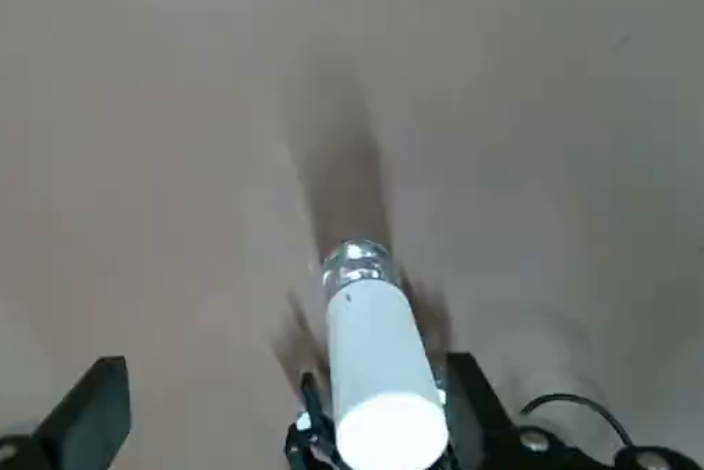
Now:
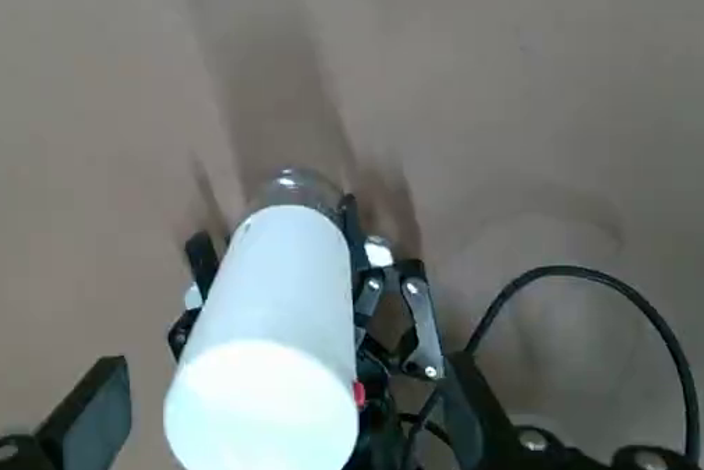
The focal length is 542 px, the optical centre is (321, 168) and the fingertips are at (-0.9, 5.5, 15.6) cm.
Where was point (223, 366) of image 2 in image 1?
[366, 419]
